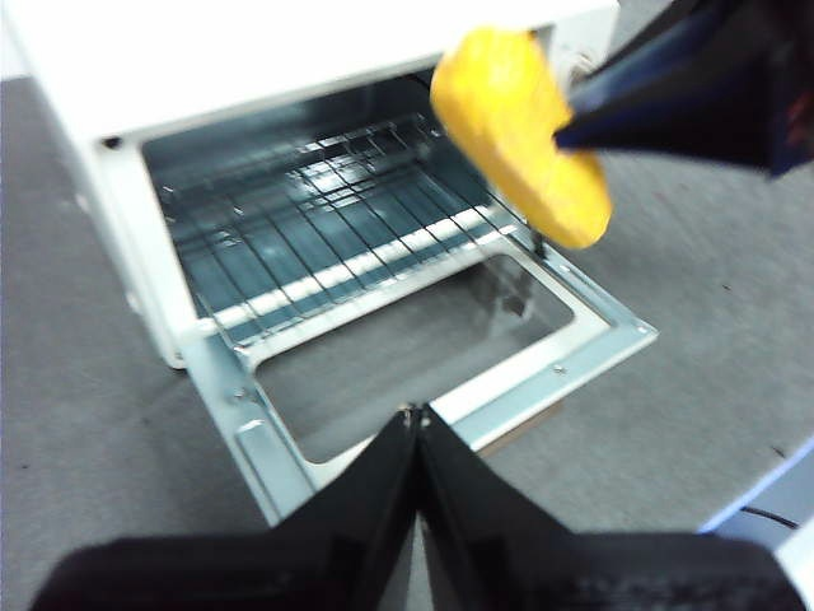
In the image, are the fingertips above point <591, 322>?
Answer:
No
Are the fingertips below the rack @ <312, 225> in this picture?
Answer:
Yes
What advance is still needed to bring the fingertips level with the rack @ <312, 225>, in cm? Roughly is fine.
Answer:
38 cm
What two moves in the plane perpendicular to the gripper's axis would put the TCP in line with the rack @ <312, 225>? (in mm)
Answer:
Left 89 mm; down 36 mm
